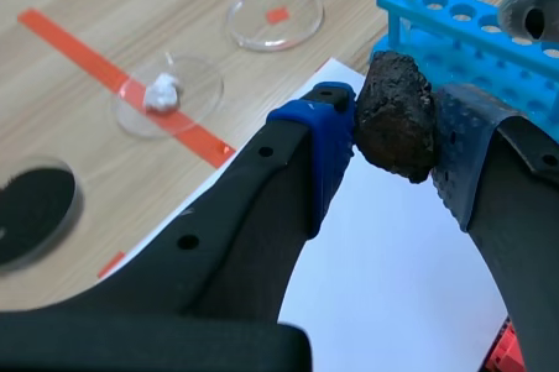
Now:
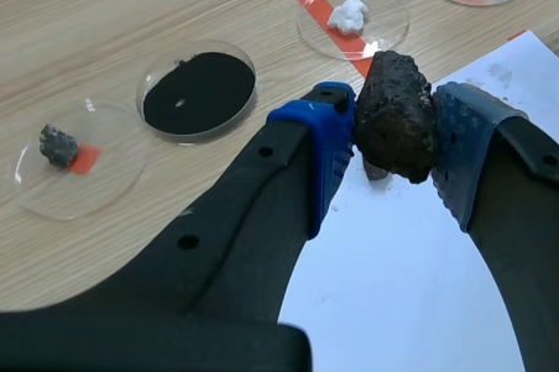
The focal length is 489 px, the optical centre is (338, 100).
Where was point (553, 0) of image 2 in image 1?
[349, 25]
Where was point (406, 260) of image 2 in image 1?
hidden
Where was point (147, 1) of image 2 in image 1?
out of view
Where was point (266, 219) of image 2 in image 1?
on the gripper
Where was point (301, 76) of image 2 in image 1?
[126, 164]
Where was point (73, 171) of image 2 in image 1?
out of view
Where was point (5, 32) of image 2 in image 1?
out of view
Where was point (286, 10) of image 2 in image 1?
[101, 105]
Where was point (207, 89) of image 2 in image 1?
[28, 209]
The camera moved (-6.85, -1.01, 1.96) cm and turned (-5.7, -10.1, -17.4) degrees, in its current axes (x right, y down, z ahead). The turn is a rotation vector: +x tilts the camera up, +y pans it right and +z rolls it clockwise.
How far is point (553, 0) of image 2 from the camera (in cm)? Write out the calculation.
Same point in image 1: (349, 25)
Lens distortion: small
Corrected for the turn = (349, 25) rotated by (5.7, 10.1, 17.4) degrees = (467, -7)
Shift in x = 467 - 553 = -86 px
Pixels from centre = 467 - 338 = 129 px
Depth = (focal length · move right - pixels from centre · move ahead) / shift = (489 · (-6.85) - 129 · 1.96) / (-86) = (-3349.65 - 252.84) / (-86) = -3602.49 / (-86) = 41.9 cm
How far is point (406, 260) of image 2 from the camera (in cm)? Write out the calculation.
Same point in image 1: hidden, so can't triangulate
Depth by eye ≈ 28.5 cm
